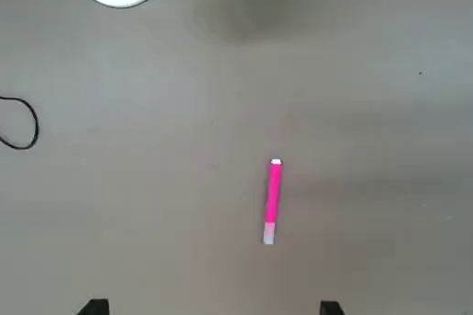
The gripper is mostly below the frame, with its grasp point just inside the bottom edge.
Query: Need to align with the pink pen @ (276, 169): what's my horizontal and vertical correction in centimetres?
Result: Right: 6.1 cm, up: 3.4 cm.
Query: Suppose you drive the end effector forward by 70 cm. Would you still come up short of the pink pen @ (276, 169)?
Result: No.
